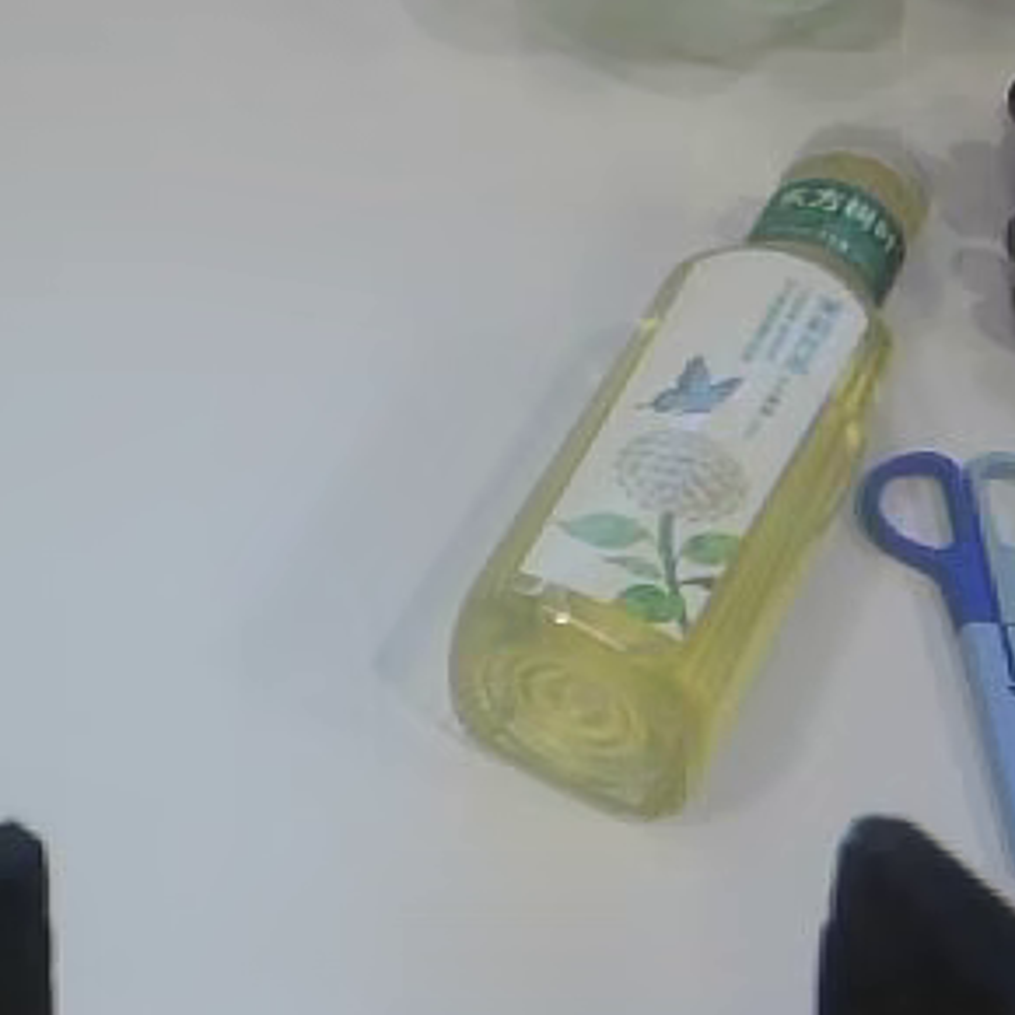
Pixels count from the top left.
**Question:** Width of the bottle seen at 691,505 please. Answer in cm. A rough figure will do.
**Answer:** 6

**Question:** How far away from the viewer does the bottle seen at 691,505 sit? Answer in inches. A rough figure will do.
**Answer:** 15

